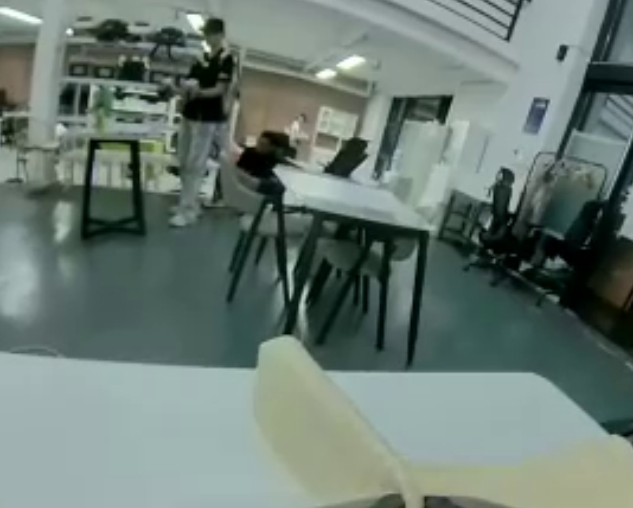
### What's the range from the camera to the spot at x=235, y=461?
29.8 centimeters

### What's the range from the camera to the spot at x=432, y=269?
352.5 centimeters

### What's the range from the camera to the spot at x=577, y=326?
283.6 centimeters

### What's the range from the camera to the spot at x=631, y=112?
279.4 centimeters

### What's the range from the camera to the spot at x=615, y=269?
275.7 centimeters

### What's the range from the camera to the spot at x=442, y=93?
591.8 centimeters

